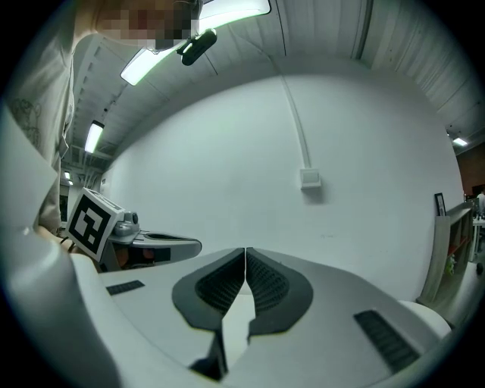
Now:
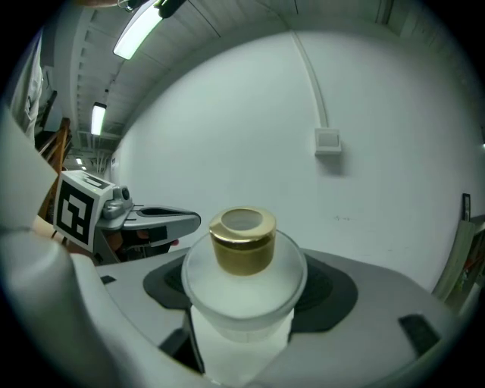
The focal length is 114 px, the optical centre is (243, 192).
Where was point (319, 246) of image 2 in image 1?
[310, 260]
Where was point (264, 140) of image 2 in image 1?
[259, 177]
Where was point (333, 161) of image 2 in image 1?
[315, 192]
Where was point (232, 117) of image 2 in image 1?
[231, 156]
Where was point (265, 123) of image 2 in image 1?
[260, 163]
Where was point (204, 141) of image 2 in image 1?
[206, 175]
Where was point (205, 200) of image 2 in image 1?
[207, 228]
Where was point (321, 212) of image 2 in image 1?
[309, 233]
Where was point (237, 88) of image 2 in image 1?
[235, 129]
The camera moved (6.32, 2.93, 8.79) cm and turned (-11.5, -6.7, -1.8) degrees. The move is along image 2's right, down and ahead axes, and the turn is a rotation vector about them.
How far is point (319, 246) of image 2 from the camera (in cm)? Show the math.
Same point in image 1: (310, 260)
Lens distortion: too large to triangulate
Depth by eye ~ 35.6 cm
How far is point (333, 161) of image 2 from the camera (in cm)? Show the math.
Same point in image 1: (315, 192)
Lens distortion: too large to triangulate
Depth by eye ~ 32.5 cm
